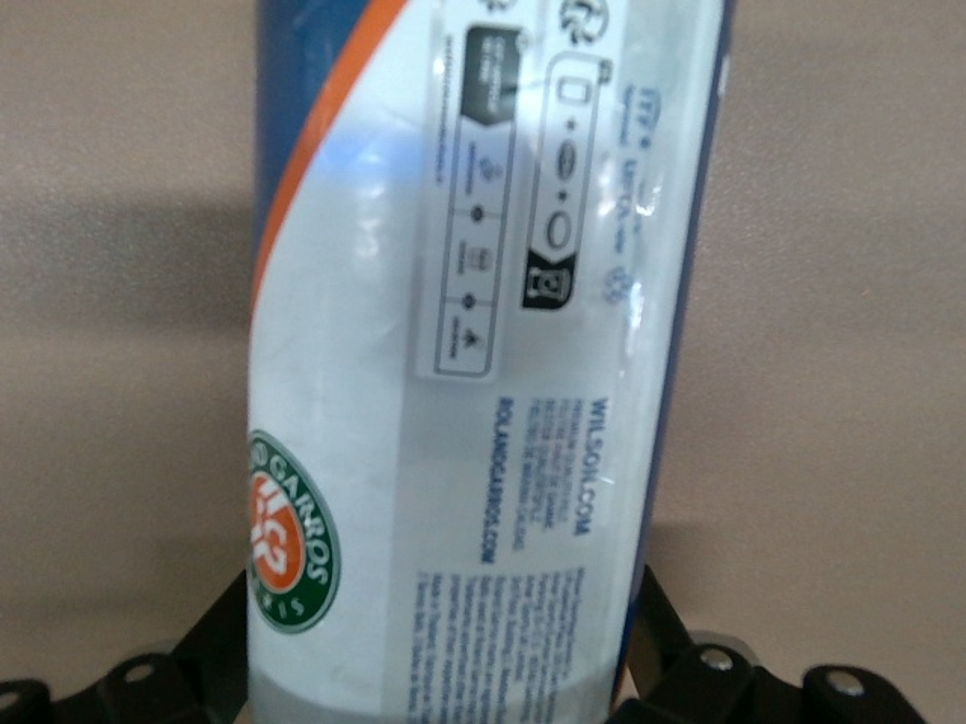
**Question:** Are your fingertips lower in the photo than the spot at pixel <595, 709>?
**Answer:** no

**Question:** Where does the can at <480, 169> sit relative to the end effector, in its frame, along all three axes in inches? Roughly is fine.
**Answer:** 0 right / 4 up / 3 back

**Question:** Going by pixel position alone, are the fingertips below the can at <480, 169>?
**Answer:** yes

